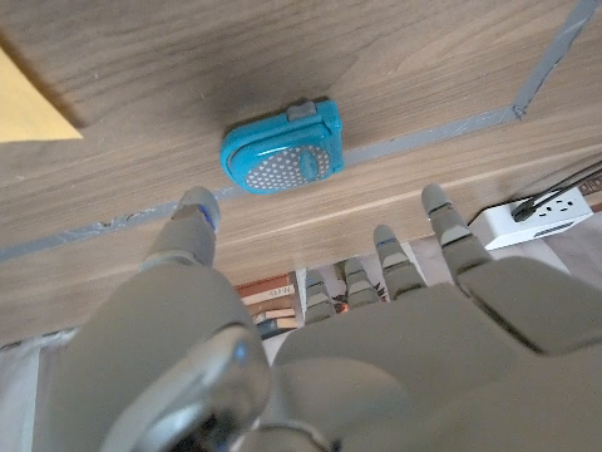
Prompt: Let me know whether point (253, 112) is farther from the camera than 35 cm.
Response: no

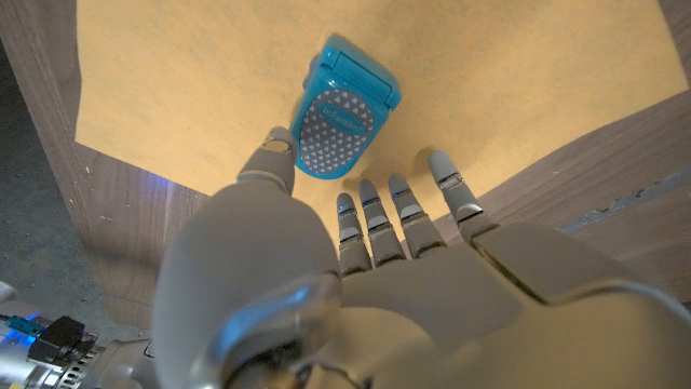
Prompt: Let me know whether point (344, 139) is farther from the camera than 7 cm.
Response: yes

